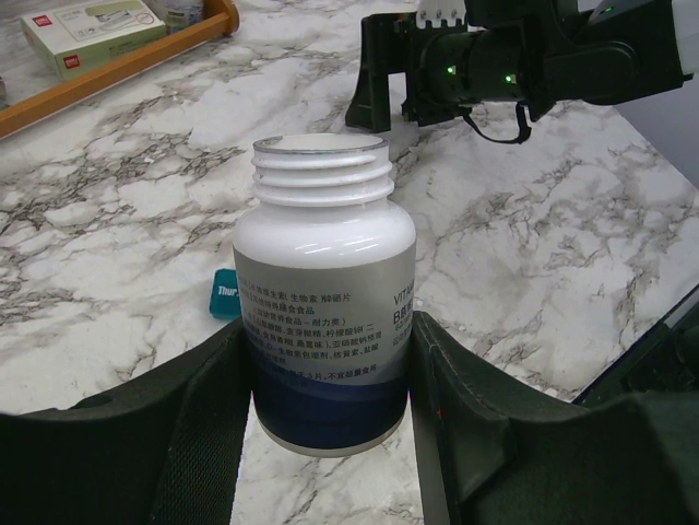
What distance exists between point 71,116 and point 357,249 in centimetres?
42.8

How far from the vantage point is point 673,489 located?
32mm

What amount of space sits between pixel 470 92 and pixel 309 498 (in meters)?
0.343

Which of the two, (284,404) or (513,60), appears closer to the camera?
(284,404)

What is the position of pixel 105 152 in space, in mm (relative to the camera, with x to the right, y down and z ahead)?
(-231, -107, 395)

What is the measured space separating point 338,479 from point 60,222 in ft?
1.005

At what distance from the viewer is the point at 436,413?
98 millimetres

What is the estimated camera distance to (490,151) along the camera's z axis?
52.9 cm

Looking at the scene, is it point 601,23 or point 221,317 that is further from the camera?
point 221,317

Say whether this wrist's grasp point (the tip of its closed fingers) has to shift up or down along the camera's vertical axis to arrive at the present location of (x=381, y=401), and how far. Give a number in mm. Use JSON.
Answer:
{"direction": "down", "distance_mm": 19}

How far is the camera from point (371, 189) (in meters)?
0.104

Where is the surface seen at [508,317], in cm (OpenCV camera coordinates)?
(15.3, 4.9, 42.1)

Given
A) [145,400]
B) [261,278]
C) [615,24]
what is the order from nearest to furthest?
[145,400] < [261,278] < [615,24]

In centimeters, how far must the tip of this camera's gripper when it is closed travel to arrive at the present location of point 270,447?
20.8

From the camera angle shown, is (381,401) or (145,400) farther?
(381,401)

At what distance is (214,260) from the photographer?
1.221 feet

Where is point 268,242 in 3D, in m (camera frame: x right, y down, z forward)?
(-0.020, -0.006, 0.102)

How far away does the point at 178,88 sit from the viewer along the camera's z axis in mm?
453

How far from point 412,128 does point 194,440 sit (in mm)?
483

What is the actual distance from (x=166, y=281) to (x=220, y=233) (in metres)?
0.064

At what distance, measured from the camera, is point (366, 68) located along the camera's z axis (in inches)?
15.74

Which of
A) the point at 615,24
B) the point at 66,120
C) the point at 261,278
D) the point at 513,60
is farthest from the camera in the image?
the point at 66,120

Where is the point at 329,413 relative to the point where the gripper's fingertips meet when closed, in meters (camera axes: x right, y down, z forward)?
(0.001, 0.020, -0.035)

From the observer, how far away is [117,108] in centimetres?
42.0

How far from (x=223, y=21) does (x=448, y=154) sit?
11.64 inches

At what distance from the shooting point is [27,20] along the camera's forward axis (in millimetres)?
392

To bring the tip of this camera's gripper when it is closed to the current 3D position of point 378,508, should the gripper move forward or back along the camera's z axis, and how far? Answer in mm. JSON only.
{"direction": "forward", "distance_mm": 165}
